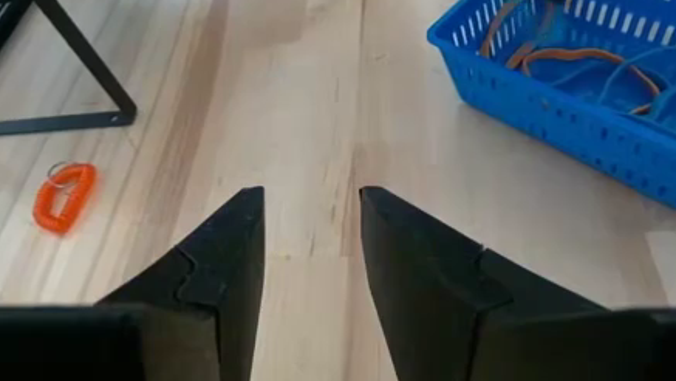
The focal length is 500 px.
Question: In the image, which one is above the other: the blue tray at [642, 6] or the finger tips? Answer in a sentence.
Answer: The blue tray at [642, 6] appears above the finger tips in the image.

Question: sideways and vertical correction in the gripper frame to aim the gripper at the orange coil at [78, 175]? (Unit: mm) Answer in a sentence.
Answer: To center the orange coil at [78, 175] on the tool axis, the gripper moves 153 millimeters to the left and 105 millimeters down.

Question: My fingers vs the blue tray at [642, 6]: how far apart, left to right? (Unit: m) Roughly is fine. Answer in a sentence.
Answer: The off-center distance of the blue tray at [642, 6] from the gripper centerline is 0.20 meters to the right.

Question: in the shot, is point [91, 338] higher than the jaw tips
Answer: No.

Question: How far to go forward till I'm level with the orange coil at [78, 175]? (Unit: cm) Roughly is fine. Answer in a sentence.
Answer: The forward distance from the fingertips along the approach axis to the orange coil at [78, 175] is 24 centimeters.

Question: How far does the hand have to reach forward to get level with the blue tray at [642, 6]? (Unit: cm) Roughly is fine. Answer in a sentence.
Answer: Along the tool axis, the blue tray at [642, 6] sits beyond the tool tip by 19 centimeters.

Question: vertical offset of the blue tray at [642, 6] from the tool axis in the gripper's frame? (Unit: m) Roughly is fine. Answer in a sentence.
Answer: The gripper's vertical error to the blue tray at [642, 6], expressed in its own frame, is 0.02 meters up.

